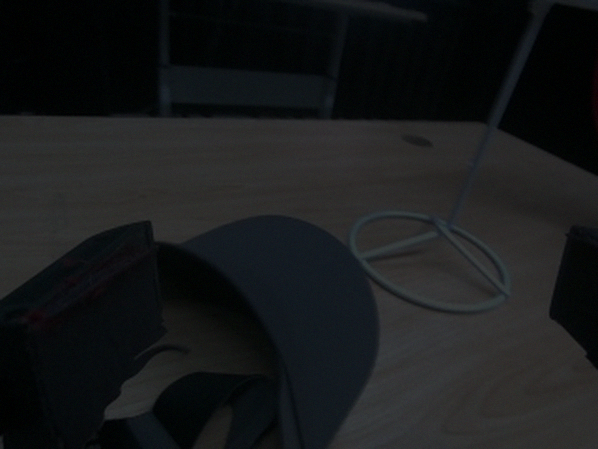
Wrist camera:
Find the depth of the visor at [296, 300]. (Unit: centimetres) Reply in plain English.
23.1 cm or so.
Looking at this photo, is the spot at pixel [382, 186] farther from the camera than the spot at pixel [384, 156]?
no
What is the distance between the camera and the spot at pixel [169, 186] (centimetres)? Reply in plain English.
The depth is 38.4 cm.
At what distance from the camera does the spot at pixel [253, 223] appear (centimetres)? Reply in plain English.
About 29.1 cm from the camera.
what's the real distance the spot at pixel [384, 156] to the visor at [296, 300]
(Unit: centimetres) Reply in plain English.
My estimate is 35.5 cm.
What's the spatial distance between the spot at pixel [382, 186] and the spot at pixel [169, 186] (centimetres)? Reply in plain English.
About 22.6 cm.
